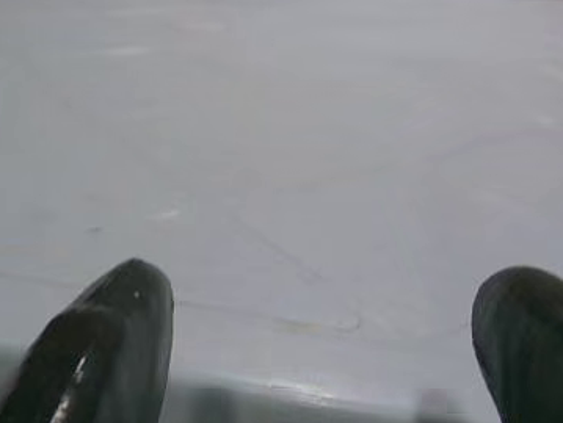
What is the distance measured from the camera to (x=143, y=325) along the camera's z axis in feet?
0.27

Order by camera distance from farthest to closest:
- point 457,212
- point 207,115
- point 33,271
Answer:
point 207,115, point 457,212, point 33,271

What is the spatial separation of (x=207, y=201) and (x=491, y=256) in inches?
4.44

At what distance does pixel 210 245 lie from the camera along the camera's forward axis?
0.23m

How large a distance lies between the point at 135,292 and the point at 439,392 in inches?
4.39

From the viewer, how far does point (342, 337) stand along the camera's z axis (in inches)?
7.42

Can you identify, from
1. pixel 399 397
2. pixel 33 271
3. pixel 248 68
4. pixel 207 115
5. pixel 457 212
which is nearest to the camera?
pixel 399 397

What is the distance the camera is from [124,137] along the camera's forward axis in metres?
0.31

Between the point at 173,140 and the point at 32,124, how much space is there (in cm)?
7.1

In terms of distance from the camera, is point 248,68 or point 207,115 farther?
point 248,68

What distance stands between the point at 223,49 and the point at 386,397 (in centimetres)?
34.5

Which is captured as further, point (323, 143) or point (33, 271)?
point (323, 143)

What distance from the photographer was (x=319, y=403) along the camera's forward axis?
0.541ft

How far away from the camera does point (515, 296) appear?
0.09 metres

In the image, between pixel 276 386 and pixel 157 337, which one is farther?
pixel 276 386

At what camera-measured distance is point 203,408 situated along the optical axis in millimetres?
171

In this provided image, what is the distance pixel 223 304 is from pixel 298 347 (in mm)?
29

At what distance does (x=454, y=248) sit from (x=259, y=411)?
0.11 metres

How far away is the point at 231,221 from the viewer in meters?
0.24

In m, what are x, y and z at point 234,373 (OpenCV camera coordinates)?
(-0.013, 0.045, 0.171)

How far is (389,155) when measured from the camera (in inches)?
12.36

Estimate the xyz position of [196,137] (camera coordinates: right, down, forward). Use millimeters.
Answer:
(-43, -37, 315)

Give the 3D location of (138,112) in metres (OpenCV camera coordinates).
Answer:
(-0.077, -0.053, 0.338)
